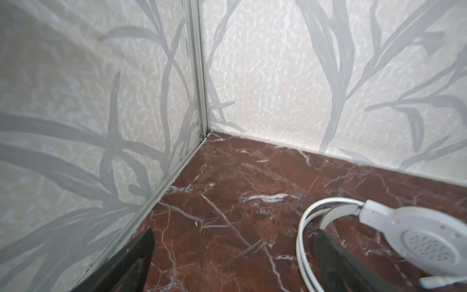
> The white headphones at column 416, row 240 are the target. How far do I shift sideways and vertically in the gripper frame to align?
The gripper should go 27.5 cm right and 13.9 cm down.
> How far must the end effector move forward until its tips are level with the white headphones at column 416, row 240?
Approx. 9.3 cm.
